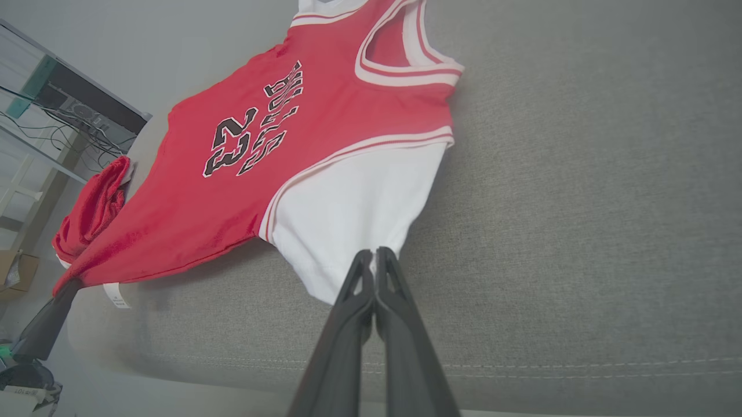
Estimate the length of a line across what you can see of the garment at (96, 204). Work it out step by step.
Actual size ≈ 16.0 cm
Edge pixels: (56, 252), (129, 167)
Size in pixels = √((129 - 56)² + (252 - 167)²) = 112 px
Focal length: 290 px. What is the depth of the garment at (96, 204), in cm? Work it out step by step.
Distance from the camera = focal length · actual size / size in pixels = 290 · 16.0 / 112 = 41.4 cm
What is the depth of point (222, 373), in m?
0.268
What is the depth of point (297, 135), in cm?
26.4
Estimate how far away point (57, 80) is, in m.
1.007
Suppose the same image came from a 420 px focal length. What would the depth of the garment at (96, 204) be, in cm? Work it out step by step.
Distance from the camera = focal length · actual size / size in pixels = 420 · 16.0 / 112 = 60.0 cm
